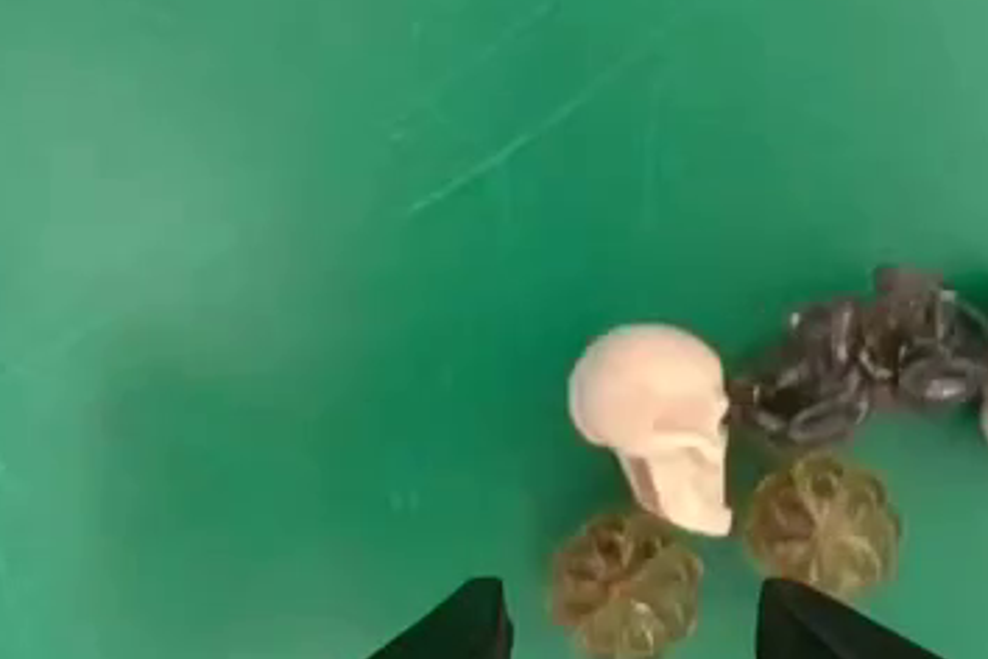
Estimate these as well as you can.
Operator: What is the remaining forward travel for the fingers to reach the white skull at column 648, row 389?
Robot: 0.014 m
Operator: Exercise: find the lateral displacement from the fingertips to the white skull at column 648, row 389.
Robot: Right 0.002 m
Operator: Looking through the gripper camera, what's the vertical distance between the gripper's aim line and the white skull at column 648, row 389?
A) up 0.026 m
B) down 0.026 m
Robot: A
